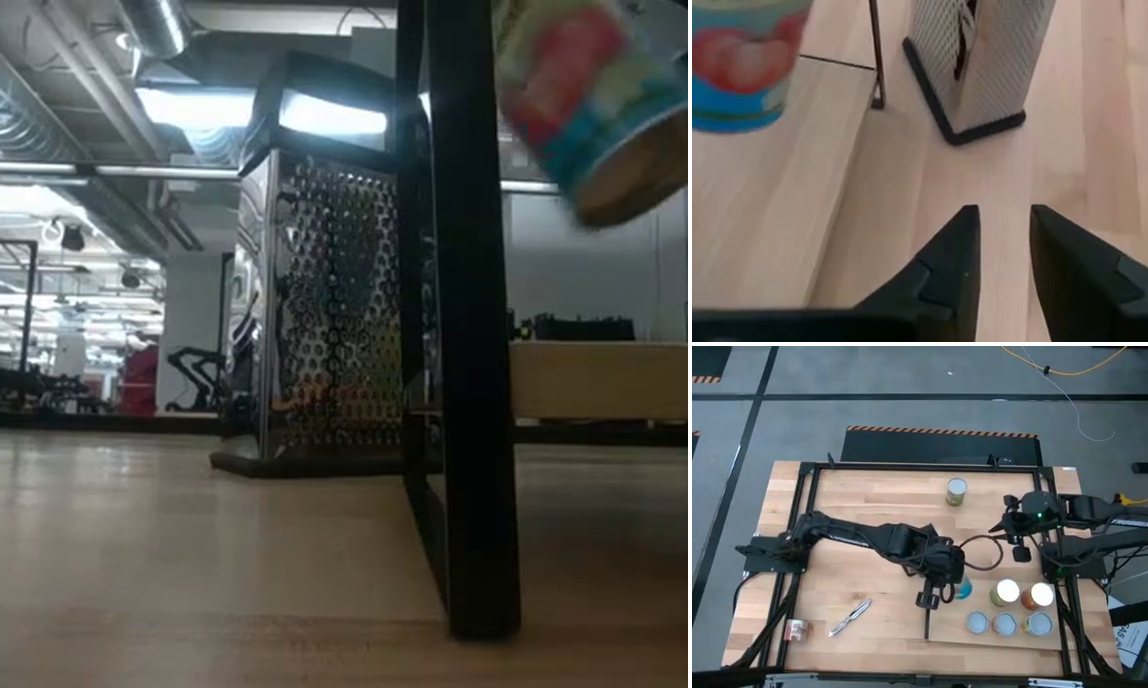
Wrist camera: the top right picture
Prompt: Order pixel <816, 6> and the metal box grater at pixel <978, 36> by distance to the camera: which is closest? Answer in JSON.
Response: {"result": "metal box grater at pixel <978, 36>"}

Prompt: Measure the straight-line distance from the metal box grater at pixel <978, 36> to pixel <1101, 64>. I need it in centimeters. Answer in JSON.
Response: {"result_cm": 21.0}

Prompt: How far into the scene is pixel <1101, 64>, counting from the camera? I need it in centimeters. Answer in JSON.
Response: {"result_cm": 38.6}

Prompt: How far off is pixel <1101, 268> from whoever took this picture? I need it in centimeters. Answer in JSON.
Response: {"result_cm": 6.6}

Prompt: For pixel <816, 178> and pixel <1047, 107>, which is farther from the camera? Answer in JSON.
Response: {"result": "pixel <1047, 107>"}

